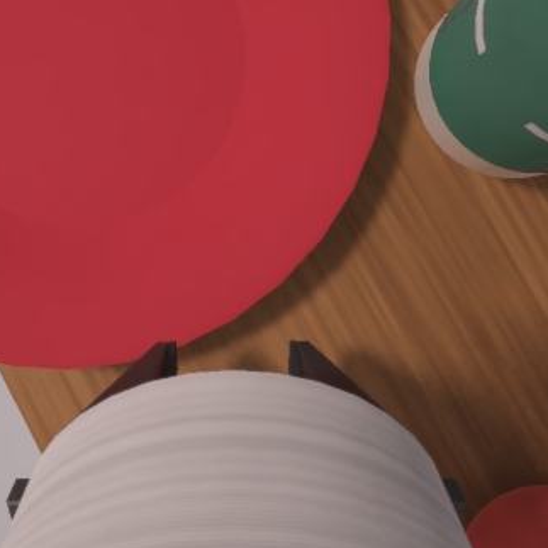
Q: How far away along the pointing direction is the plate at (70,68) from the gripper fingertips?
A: 74 millimeters.
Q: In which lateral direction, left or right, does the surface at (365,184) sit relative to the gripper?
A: Right.
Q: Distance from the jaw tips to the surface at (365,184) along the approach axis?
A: 54 millimeters.
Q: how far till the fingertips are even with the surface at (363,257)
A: 42 millimeters.
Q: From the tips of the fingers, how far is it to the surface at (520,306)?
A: 109 millimeters.
